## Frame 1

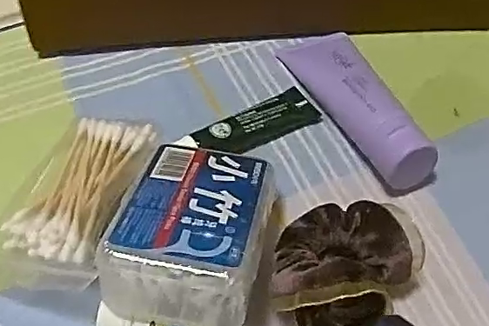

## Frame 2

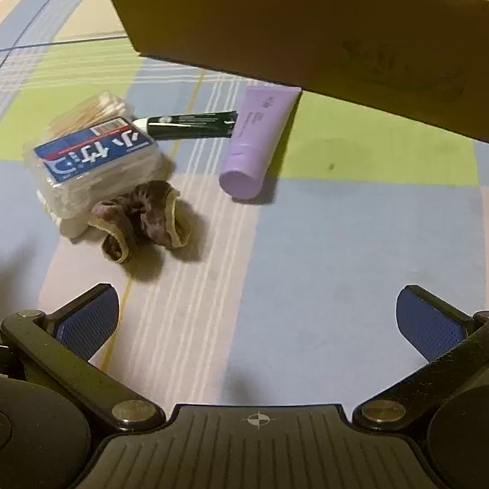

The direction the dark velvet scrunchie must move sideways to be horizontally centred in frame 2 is right.
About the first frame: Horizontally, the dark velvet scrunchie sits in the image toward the right.
